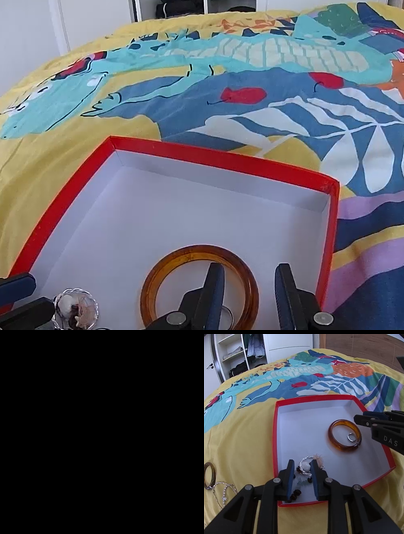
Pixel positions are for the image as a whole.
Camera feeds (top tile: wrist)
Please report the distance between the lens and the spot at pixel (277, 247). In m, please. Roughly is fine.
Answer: The depth is 0.16 m.
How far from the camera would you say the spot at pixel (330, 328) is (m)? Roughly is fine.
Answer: Roughly 0.06 m from the viewpoint.
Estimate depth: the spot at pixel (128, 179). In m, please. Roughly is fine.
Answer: The depth is 0.24 m.
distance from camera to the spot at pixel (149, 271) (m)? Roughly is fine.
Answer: I'd estimate 0.17 m.
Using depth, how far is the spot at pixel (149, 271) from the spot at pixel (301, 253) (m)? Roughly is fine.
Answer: 0.11 m
